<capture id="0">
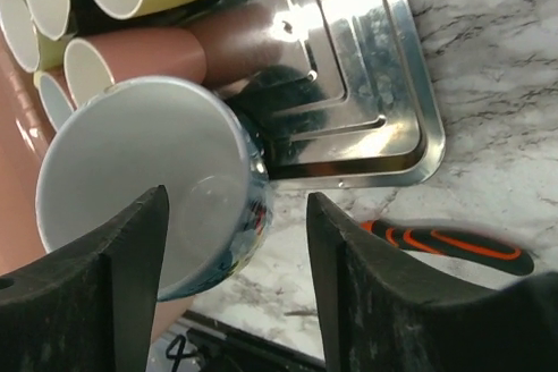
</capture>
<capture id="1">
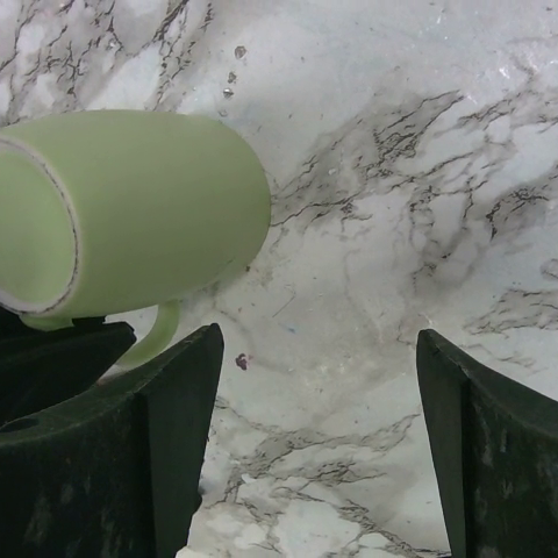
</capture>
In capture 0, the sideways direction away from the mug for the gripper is right.
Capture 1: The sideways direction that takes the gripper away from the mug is right.
